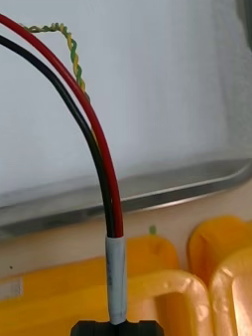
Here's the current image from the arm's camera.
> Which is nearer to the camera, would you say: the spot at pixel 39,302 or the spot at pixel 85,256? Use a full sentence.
Of the spot at pixel 39,302 and the spot at pixel 85,256, nearest the camera position is the spot at pixel 39,302.
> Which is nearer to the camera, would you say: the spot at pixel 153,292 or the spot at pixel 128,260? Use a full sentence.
Of the spot at pixel 153,292 and the spot at pixel 128,260, nearest the camera position is the spot at pixel 153,292.
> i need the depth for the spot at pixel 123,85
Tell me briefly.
The spot at pixel 123,85 sits 26.9 centimeters from the camera.
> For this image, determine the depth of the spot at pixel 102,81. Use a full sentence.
The camera is separated from the spot at pixel 102,81 by 26.6 centimeters.
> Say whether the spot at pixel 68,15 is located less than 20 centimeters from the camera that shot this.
No.
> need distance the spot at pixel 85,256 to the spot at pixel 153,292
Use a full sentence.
The 3D distance between the spot at pixel 85,256 and the spot at pixel 153,292 comes to 7.9 centimeters.
